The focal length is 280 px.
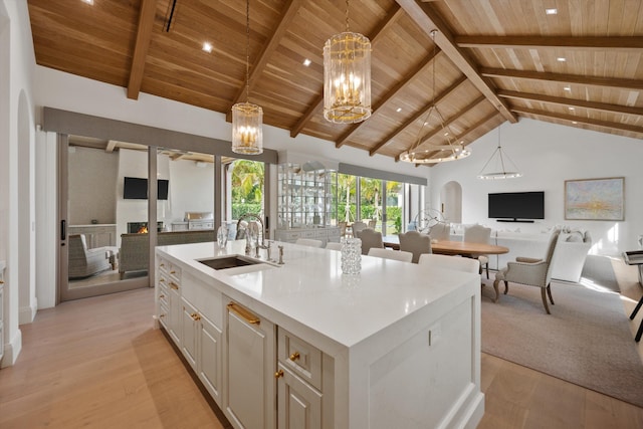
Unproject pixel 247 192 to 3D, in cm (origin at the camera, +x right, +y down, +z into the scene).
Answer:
(-152, -45, 577)

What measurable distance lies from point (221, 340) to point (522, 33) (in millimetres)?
4957

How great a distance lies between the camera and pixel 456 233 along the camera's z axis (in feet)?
20.1

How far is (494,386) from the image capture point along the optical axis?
2.03 m

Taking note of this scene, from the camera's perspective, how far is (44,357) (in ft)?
7.72

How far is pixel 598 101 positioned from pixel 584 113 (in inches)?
39.0

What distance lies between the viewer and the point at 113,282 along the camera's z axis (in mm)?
4074

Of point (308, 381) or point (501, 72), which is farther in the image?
point (501, 72)

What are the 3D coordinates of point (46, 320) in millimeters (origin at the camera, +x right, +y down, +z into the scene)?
(-3022, 1171, 3084)

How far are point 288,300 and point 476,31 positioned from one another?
4.69 metres

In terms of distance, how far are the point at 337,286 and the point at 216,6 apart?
3.58 metres

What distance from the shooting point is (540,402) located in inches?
73.5

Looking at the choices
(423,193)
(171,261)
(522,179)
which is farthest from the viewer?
(423,193)

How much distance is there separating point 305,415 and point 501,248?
4.02 m

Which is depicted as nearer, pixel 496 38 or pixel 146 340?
pixel 146 340

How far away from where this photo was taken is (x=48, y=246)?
3.49 meters

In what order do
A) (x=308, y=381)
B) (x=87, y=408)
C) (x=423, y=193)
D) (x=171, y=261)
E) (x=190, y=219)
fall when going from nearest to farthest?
(x=308, y=381) → (x=87, y=408) → (x=171, y=261) → (x=190, y=219) → (x=423, y=193)

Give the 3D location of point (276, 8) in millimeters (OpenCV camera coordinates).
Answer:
(-551, -2537, 3453)

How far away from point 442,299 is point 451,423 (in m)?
0.70

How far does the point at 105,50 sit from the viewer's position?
11.5ft

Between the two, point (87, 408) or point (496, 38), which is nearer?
point (87, 408)

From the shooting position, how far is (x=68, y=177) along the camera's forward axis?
371cm

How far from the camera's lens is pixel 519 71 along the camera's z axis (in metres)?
5.05
